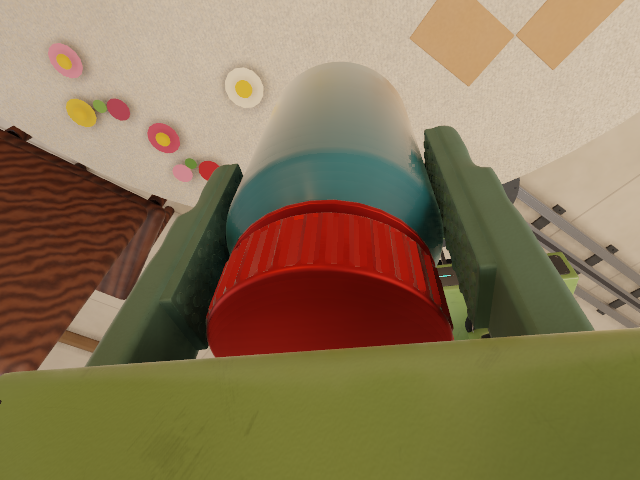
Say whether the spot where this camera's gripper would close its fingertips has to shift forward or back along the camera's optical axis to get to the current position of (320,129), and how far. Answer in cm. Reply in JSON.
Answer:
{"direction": "back", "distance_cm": 4.1}

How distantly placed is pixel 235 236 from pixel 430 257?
0.182 feet

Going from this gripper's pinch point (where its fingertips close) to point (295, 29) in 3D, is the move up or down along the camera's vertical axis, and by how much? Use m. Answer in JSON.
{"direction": "up", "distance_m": 0.294}

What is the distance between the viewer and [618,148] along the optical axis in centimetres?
140.1

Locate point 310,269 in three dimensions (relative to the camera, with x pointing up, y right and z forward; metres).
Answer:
(-0.006, -0.002, 0.067)

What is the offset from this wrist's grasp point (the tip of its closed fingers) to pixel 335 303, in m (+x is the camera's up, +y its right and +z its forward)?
(-0.044, -0.002, -0.070)

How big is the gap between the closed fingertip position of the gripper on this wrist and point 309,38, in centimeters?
49.6

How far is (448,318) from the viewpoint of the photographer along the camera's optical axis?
76 millimetres

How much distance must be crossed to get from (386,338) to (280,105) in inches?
4.10

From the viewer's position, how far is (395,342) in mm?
80

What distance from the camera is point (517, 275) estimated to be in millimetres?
67

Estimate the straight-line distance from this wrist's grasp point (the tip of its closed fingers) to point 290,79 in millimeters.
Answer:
510

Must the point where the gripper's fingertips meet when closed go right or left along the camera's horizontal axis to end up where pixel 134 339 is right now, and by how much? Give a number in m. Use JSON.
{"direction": "left", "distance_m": 0.046}

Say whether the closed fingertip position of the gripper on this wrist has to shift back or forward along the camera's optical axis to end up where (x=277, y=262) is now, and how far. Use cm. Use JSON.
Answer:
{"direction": "back", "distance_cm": 7.4}

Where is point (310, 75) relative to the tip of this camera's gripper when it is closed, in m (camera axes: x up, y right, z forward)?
(0.040, -0.009, 0.008)

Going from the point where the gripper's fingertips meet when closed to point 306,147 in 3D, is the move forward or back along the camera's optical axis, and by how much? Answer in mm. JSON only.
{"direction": "back", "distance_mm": 48}

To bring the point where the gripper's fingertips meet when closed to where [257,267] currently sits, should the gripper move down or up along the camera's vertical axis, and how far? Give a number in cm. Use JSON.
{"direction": "down", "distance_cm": 3.6}

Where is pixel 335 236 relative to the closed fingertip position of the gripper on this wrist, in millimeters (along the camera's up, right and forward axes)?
(-30, -2, -69)

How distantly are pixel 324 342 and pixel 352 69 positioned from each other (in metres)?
0.12

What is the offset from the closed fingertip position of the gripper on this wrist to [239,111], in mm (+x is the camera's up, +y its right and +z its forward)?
(200, -150, 488)
